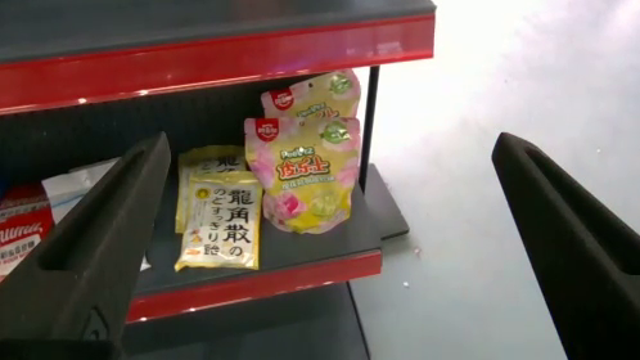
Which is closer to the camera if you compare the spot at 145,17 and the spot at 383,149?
spot at 145,17

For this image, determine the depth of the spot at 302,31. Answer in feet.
1.2

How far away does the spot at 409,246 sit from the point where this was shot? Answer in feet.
4.4

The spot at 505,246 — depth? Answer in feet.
4.5

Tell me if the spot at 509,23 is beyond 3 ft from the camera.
yes

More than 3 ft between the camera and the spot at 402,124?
yes

